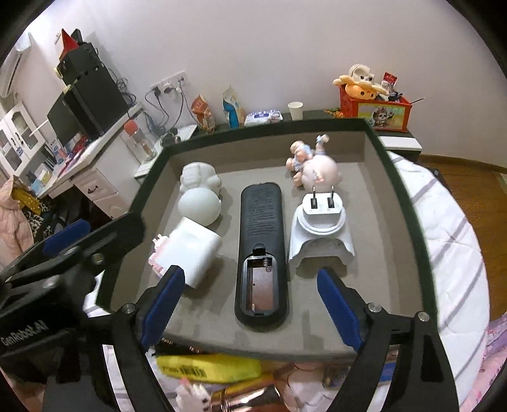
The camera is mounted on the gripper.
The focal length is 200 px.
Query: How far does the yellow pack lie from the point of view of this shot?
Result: 116 millimeters
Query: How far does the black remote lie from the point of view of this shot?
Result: 146 millimeters
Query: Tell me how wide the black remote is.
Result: 41 millimeters
